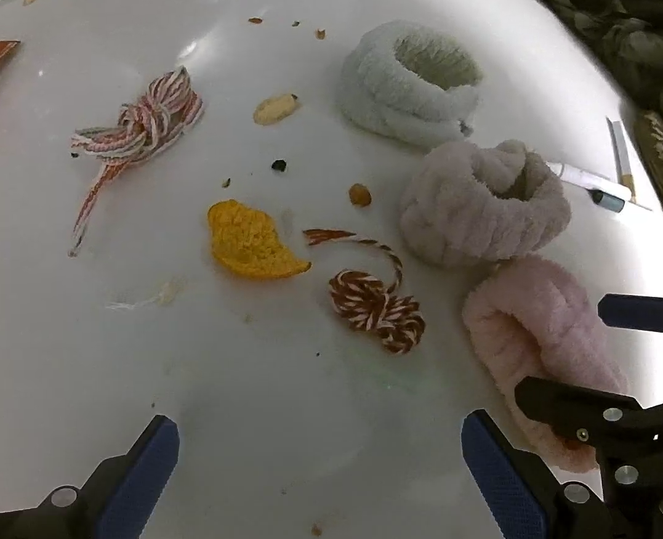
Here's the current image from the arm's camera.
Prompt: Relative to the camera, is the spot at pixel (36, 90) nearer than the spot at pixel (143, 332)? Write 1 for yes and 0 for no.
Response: 0

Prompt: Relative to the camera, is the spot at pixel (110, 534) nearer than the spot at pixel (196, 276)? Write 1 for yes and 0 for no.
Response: 1

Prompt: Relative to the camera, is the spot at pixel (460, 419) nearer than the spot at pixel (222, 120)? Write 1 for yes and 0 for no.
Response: 1

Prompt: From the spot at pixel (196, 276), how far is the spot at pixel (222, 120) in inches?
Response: Approximately 3.2 inches.

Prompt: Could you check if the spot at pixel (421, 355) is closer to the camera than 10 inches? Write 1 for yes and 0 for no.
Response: 1

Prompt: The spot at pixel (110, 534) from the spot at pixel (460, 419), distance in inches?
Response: Just about 5.2 inches.

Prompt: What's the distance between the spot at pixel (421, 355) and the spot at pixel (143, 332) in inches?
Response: They're about 4.2 inches apart.

